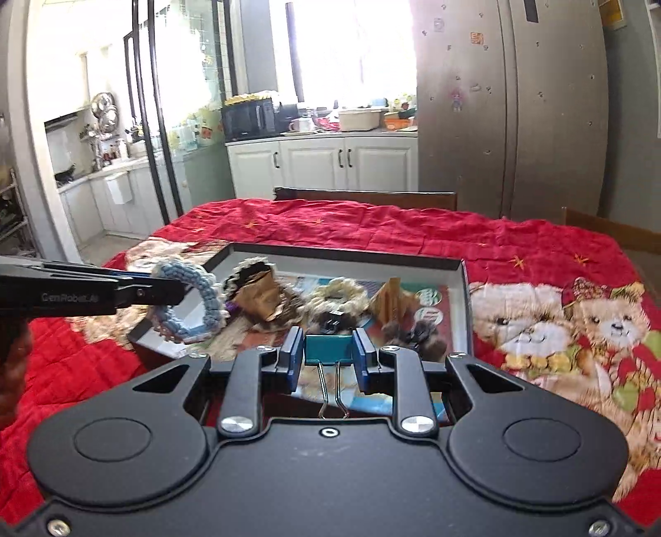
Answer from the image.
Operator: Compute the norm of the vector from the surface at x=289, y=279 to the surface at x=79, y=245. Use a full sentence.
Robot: The real-world distance between the surface at x=289, y=279 and the surface at x=79, y=245 is approximately 371.6 centimeters.
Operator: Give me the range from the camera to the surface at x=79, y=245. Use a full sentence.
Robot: The range from the camera to the surface at x=79, y=245 is 273.6 centimeters.
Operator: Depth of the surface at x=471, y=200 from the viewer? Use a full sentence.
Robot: Relative to the camera, the surface at x=471, y=200 sits at a depth of 126.5 centimeters.
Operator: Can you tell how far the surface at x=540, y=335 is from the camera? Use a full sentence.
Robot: The surface at x=540, y=335 appears at a camera distance of 26.1 centimeters.
